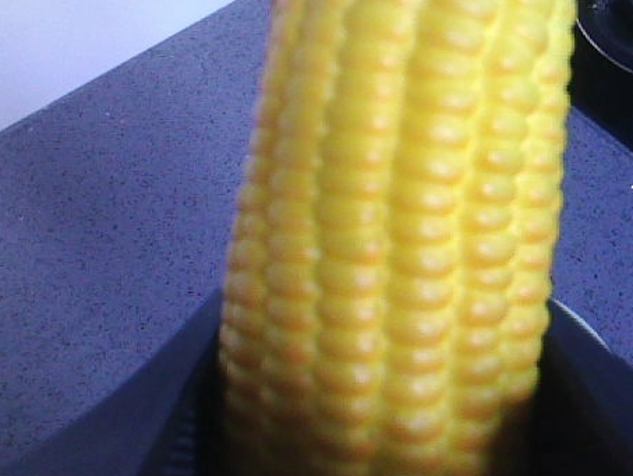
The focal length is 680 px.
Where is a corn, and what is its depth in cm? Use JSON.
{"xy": [384, 317], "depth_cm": 8.1}
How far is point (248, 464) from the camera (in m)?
0.09
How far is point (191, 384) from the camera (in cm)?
8.4
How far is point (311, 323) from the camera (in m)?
0.08
